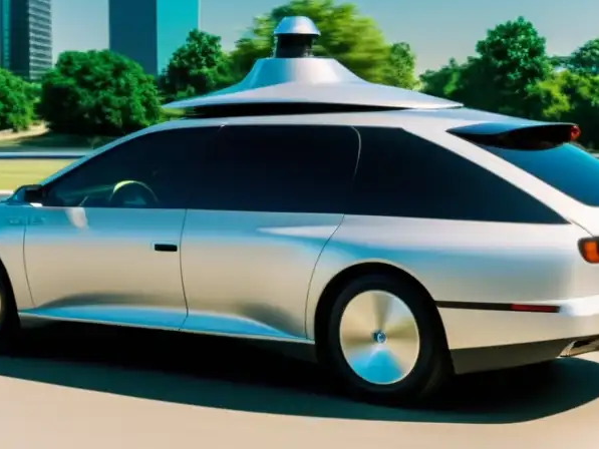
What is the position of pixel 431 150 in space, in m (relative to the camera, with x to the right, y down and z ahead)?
(0.71, -0.40, 6.31)

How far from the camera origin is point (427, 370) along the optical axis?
6.10 meters

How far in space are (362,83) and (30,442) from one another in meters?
3.70

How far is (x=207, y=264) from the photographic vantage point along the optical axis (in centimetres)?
680

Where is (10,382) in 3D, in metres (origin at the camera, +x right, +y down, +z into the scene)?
(-1.72, 0.94, 7.06)

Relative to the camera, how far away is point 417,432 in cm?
577

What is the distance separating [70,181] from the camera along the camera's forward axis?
7.60 metres

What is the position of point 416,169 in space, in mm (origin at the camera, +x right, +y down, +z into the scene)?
(631, -294, 6326)

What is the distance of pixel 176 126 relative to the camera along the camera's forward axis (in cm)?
729

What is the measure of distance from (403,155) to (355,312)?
894 mm

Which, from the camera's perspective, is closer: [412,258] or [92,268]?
[412,258]

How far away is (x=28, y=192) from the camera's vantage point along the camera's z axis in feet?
25.3

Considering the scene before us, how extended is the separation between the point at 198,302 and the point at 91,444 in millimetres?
1453

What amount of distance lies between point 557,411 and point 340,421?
3.80ft

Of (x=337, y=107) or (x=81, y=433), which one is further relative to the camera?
(x=337, y=107)

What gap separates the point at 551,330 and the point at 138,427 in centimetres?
212

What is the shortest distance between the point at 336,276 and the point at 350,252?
0.17m

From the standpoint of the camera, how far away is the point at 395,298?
20.2 feet

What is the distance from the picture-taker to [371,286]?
6.21m

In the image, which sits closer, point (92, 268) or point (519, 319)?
point (519, 319)

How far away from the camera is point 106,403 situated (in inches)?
256
